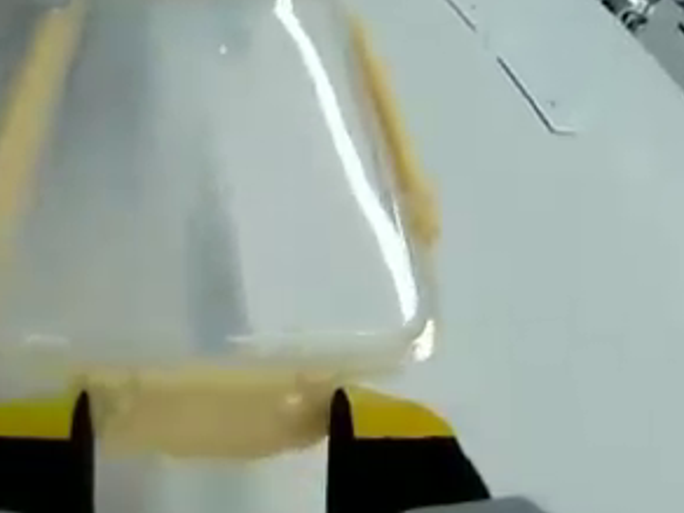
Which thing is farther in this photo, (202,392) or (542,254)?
(542,254)

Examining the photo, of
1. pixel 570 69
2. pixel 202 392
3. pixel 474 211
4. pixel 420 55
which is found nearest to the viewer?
pixel 202 392

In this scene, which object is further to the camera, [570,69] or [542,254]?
[570,69]

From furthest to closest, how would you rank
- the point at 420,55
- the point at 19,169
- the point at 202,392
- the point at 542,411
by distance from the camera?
the point at 420,55 > the point at 542,411 > the point at 19,169 > the point at 202,392

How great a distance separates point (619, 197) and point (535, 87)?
0.16 meters

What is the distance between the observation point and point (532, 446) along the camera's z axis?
0.923 ft

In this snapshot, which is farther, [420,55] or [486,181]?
[420,55]

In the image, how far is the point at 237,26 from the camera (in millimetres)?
209

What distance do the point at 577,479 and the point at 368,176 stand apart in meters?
0.25

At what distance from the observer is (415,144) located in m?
0.39

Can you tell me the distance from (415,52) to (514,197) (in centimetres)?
19.1

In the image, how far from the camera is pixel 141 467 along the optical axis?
199 mm

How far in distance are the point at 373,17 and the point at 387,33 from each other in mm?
33

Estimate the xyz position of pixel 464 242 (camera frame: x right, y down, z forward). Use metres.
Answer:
(0.090, -0.008, 0.351)

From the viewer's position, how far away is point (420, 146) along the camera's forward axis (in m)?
0.39

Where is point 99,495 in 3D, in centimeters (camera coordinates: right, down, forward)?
(-9.9, 11.3, 18.5)

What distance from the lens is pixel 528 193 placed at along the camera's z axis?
0.41m

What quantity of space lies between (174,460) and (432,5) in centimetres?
58.5

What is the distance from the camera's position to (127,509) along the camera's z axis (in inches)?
7.39

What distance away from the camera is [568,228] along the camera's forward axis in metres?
0.41

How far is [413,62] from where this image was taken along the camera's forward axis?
46.9 centimetres

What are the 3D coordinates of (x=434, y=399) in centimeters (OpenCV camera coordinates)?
(5.6, 8.2, 27.6)

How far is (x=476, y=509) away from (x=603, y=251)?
15.95 inches
